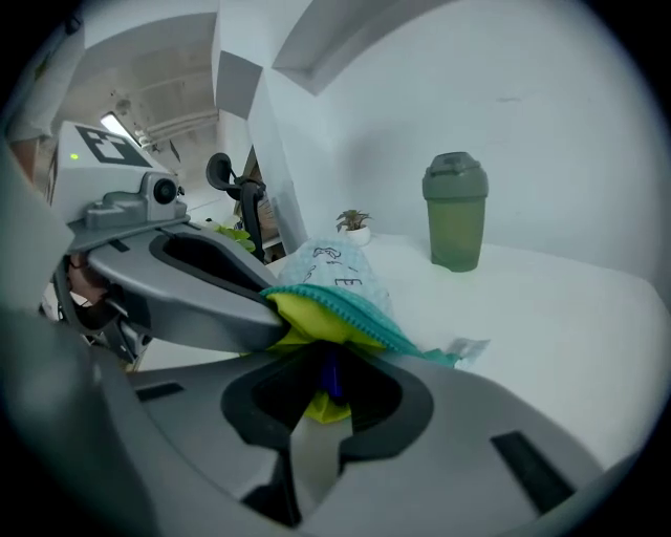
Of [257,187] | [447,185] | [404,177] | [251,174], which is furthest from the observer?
[251,174]

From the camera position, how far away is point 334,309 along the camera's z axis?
0.078 meters

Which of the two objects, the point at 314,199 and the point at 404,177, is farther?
the point at 314,199

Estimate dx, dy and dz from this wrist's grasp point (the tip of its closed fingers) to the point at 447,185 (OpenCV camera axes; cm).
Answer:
(13.5, -14.5, 4.2)

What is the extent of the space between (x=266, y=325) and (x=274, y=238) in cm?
112.8

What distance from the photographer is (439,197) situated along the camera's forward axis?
16.4cm

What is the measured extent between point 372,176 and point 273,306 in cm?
52.5

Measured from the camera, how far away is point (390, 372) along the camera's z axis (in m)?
0.060

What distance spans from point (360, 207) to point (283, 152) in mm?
342

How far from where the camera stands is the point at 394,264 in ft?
0.855

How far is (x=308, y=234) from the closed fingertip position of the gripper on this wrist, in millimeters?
517

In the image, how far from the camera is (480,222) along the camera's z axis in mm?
157

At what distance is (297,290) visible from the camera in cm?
7.2

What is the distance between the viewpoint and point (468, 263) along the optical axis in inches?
7.15

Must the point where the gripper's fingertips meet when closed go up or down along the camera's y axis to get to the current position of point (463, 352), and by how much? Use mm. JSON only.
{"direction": "down", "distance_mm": 18}

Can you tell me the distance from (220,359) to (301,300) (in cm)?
16.9

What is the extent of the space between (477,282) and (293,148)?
63.5 centimetres

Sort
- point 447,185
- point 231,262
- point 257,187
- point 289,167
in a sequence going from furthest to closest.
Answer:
point 257,187, point 289,167, point 447,185, point 231,262

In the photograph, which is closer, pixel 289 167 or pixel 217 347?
pixel 217 347

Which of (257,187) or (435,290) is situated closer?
(435,290)

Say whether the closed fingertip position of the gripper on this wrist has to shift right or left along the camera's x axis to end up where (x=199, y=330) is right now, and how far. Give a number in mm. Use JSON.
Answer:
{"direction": "left", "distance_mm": 48}

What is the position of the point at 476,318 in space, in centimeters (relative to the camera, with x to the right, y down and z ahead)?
(13.9, 5.2, 12.1)

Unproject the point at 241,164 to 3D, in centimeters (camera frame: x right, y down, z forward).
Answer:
(-93.1, -100.6, 128.7)

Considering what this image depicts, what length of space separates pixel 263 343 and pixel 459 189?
22.5 centimetres

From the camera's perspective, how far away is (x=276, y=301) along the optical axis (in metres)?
0.071

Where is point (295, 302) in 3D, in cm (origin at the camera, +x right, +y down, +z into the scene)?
(-1.9, 1.7, 7.1)

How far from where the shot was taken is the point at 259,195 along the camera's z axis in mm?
571
